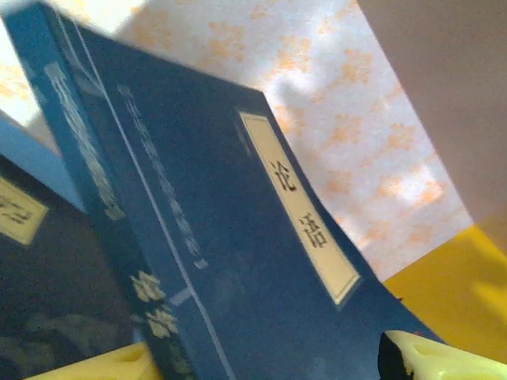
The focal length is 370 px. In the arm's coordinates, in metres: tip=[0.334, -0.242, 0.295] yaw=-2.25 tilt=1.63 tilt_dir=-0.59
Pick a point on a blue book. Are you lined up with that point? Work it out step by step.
Blue book: at (263, 314)
Spot straight below the gripper: (253, 371)
Offset right in the picture ≈ -0.004 m
Offset up in the picture ≈ 0.019 m
Picture right, in the arm's axes = (cos(yaw), sin(yaw)) = (cos(-2.25), sin(-2.25)) = (-0.628, -0.778)
Picture up, in the arm's axes = (-sin(yaw), cos(yaw)) = (0.778, -0.628)
Move = offset right × picture right + offset up × picture up = -0.004 × (-0.628, -0.778) + 0.019 × (0.778, -0.628) = (0.017, -0.009) m
Goal = tip + move = (0.334, -0.242) + (0.017, -0.009) = (0.351, -0.251) m
Length of the move = √(0.017² + (-0.009)²) = 0.019 m
Lined up (within 0.02 m)? 0.019 < 0.02, so yes
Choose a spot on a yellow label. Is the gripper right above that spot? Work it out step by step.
Yellow label: at (336, 271)
Spot straight below the gripper: (253, 371)
Offset right in the picture ≈ 0.025 m
Offset up in the picture ≈ 0.070 m
Picture right, in the arm's axes = (cos(yaw), sin(yaw)) = (cos(-2.25), sin(-2.25)) = (-0.628, -0.778)
Picture up, in the arm's axes = (-sin(yaw), cos(yaw)) = (0.778, -0.628)
Move = offset right × picture right + offset up × picture up = 0.025 × (-0.628, -0.778) + 0.070 × (0.778, -0.628) = (0.039, -0.063) m
Goal = tip + move = (0.334, -0.242) + (0.039, -0.063) = (0.373, -0.305) m
Length of the move = √(0.039² + (-0.063)²) = 0.074 m
Lined up (within 0.02 m)? 0.074 ≥ 0.02, so no
